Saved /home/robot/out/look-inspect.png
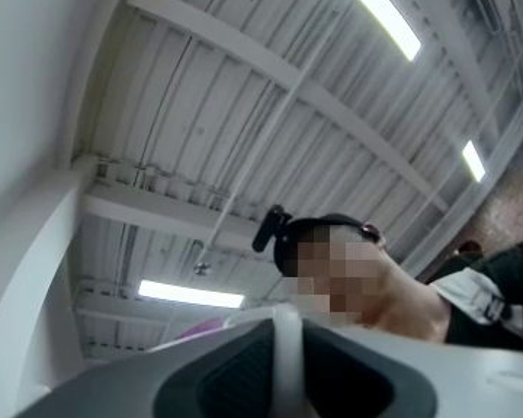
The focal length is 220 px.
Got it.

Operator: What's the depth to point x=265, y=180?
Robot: 2.19 m.
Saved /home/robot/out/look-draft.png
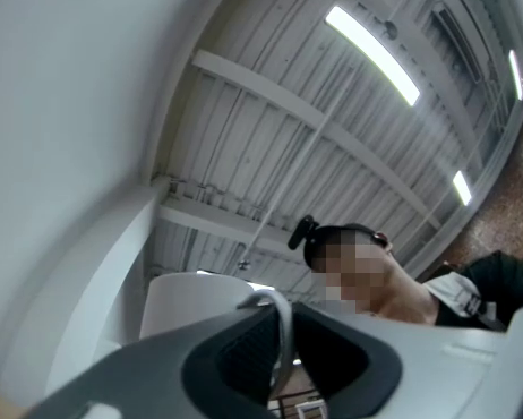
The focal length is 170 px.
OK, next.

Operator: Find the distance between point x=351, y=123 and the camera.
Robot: 1.71 m.
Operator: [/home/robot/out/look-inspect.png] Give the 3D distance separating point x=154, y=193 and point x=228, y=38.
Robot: 1.43 m.
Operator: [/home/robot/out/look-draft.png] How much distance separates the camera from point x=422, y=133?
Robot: 1.75 m.
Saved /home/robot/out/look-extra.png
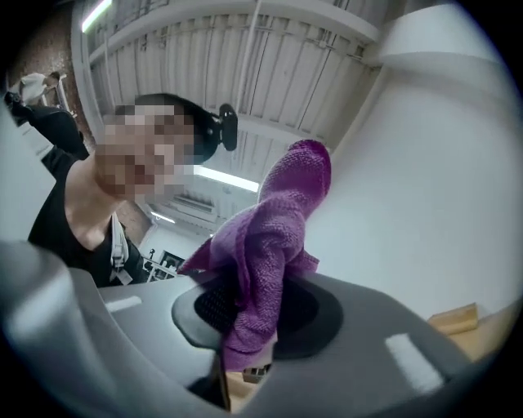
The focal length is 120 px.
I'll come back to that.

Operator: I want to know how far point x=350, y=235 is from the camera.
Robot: 0.97 m.
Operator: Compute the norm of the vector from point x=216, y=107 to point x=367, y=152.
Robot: 1.93 m.
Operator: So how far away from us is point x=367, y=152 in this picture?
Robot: 0.90 m.
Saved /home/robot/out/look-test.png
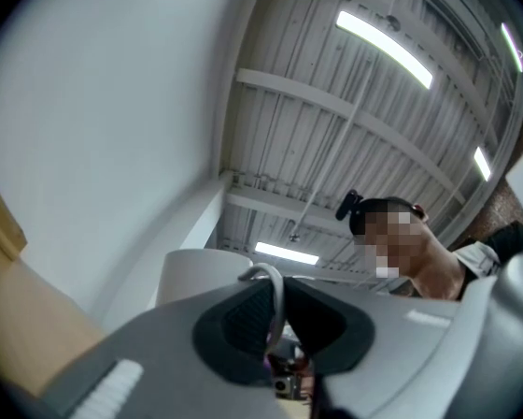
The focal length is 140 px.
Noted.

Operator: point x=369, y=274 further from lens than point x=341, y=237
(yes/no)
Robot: Yes.
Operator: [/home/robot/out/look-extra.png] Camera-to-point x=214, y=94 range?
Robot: 1.30 m.
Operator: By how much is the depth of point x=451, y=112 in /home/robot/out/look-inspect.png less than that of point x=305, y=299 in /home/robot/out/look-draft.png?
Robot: 1.27 m.
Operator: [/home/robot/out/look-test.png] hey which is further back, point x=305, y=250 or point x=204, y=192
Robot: Point x=305, y=250.
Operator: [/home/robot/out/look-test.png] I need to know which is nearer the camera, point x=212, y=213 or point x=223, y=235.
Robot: Point x=212, y=213.
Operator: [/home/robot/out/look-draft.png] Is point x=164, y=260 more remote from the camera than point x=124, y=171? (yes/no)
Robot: Yes.
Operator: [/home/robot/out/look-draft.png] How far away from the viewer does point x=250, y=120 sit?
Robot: 1.65 m.
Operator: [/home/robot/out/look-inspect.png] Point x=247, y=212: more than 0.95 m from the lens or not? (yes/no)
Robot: Yes.
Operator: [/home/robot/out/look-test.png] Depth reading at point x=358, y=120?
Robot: 1.17 m.
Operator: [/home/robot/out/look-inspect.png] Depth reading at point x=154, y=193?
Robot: 1.94 m.
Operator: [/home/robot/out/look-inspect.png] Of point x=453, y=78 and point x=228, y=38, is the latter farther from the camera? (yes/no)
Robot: No.
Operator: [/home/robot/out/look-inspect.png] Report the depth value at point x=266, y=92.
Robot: 1.70 m.
